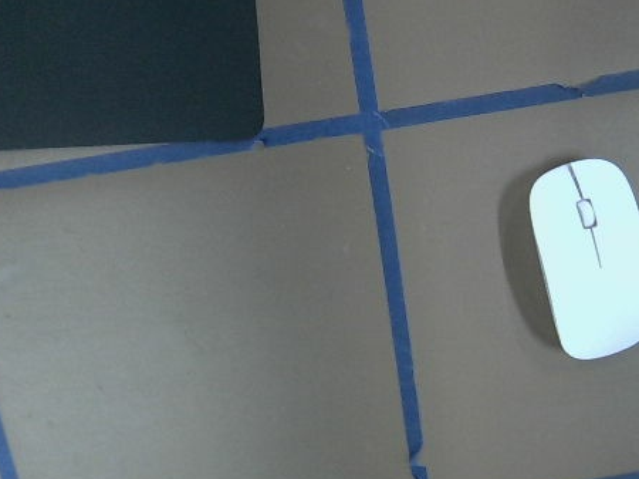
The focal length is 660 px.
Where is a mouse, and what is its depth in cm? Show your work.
Pixel: (585, 215)
Opposite edges: (572, 161), (617, 352)
Span in the image = √((617 − 572)² + (352 − 161)²) = 196 px
Real span ≈ 11.2 cm
Distance = focal length × real span / span in the image = 660 × 11.2 / 196 = 37.7 cm
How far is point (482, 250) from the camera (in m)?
0.373
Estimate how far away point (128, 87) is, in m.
0.341
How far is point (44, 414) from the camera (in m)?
0.378
